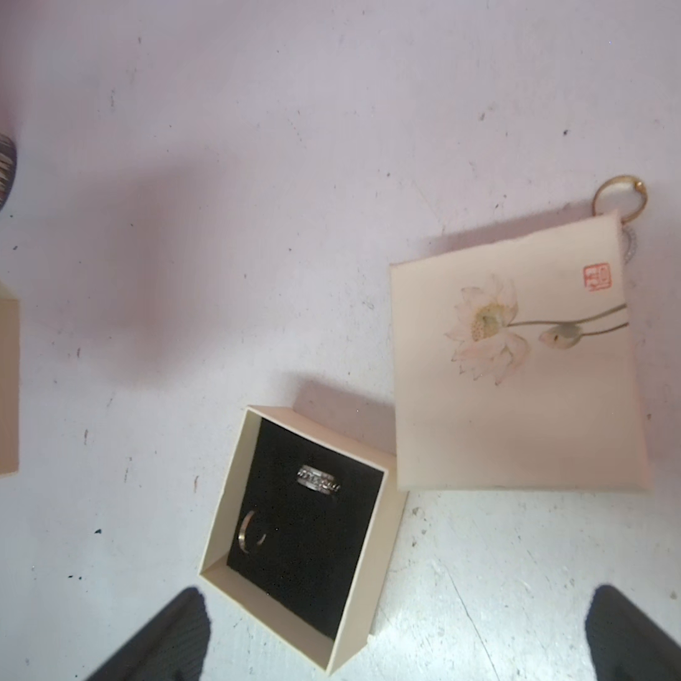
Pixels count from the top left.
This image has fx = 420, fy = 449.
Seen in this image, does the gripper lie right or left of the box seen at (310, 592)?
right

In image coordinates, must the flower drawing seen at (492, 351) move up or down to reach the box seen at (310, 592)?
down

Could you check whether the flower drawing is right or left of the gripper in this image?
right

